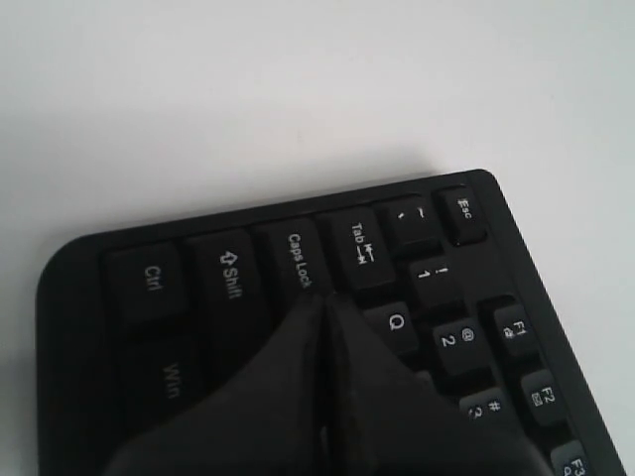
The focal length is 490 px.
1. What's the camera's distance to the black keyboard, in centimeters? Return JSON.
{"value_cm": 11.8}
